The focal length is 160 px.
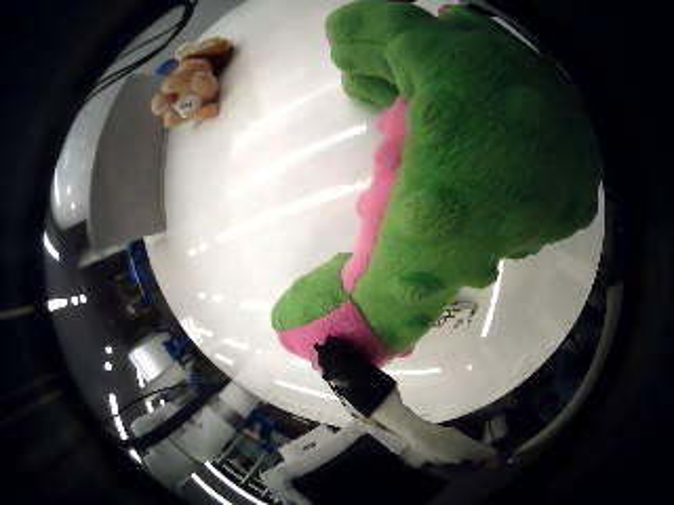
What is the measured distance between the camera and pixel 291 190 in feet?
0.32

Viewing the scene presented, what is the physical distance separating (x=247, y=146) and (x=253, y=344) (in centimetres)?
21.8

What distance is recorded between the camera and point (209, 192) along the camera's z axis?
0.13m

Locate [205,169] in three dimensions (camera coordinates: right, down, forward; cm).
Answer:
(-13.8, -8.5, 12.7)

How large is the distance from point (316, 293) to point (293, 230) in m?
0.06

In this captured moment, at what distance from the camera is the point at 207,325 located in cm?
22.4

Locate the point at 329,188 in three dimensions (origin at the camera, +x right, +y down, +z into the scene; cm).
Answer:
(-0.3, -3.6, 9.0)

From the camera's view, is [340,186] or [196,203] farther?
[196,203]

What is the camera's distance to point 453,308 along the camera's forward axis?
80 millimetres

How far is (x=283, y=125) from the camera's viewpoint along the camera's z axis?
8.9cm

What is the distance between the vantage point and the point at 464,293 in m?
0.08

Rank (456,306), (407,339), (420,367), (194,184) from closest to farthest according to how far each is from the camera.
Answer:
1. (407,339)
2. (456,306)
3. (420,367)
4. (194,184)

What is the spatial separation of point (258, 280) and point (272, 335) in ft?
0.21

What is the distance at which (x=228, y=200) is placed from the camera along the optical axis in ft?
0.40

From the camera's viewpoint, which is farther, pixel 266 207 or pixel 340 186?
pixel 266 207

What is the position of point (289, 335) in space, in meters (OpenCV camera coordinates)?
(-0.021, 0.041, 0.067)

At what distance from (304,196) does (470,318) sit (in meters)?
0.14

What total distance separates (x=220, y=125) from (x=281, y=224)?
0.13 m

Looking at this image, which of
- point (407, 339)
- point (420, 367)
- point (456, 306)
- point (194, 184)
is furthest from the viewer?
point (194, 184)

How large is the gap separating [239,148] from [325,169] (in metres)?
0.09

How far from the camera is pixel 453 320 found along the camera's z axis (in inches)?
3.20

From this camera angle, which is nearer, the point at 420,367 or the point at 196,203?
the point at 420,367

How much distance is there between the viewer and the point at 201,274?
176mm
